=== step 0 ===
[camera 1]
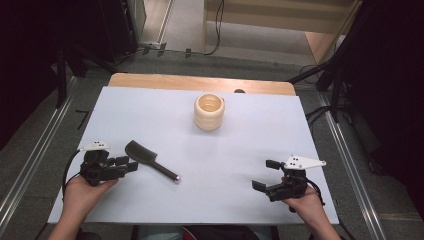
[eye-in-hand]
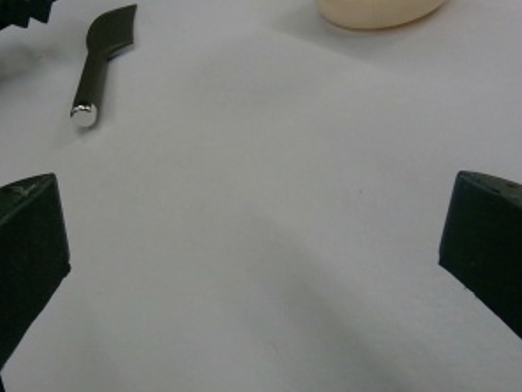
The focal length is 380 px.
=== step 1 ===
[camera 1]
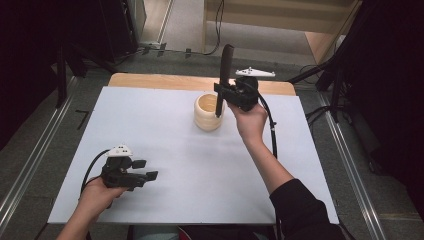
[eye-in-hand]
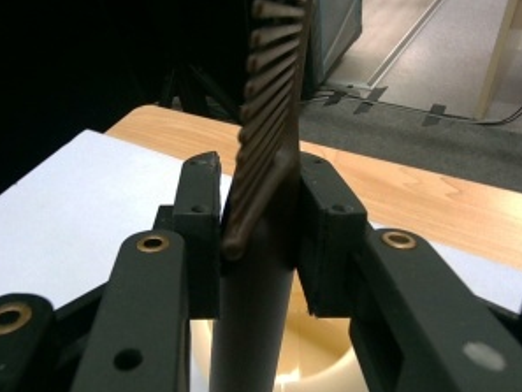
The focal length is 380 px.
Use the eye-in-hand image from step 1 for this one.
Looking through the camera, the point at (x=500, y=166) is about 1.274 metres away.
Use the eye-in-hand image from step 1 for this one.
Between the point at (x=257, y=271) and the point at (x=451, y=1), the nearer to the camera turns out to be the point at (x=257, y=271).
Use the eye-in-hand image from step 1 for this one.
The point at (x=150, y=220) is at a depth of 0.382 metres.
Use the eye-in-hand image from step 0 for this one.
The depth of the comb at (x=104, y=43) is 0.363 metres.
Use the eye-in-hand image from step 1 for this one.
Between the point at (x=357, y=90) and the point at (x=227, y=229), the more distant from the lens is the point at (x=357, y=90).
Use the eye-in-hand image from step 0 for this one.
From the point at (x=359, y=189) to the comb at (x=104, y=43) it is 0.301 metres.
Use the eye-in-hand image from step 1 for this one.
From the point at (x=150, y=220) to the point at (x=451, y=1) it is 2.351 metres.
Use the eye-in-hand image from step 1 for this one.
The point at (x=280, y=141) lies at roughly 0.085 metres from the camera.
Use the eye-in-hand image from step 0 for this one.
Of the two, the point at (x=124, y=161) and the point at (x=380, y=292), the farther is the point at (x=124, y=161).
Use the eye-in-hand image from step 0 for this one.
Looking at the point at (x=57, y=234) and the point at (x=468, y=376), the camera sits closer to the point at (x=57, y=234).
